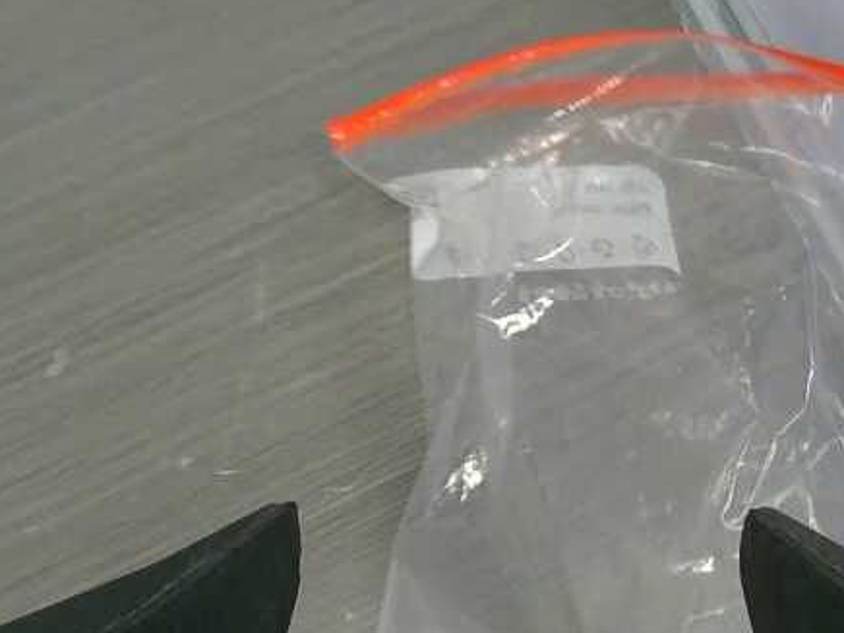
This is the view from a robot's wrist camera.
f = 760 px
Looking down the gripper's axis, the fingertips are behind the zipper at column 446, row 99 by twenty-one centimetres.
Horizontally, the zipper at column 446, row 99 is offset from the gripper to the left.
